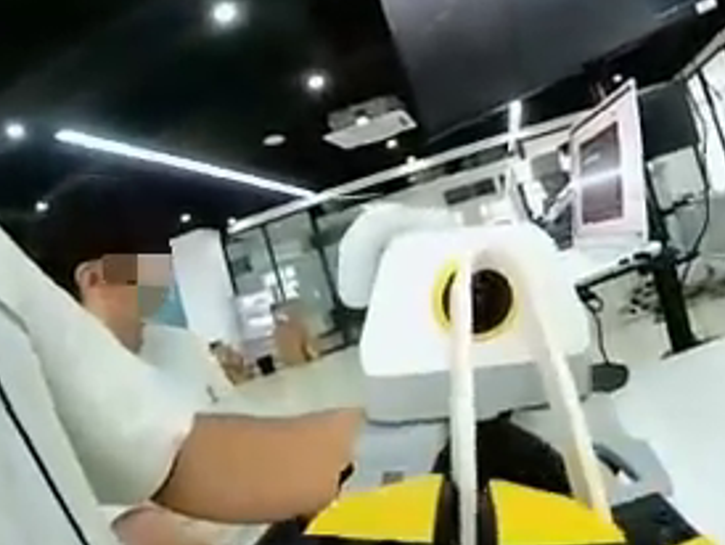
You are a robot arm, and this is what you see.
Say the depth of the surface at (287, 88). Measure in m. 4.1 m.
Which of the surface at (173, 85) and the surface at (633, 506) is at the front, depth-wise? The surface at (633, 506).
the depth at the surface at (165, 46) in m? 3.2 m.
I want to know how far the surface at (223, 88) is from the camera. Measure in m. 3.9 m.
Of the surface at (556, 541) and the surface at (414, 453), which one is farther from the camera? The surface at (414, 453).
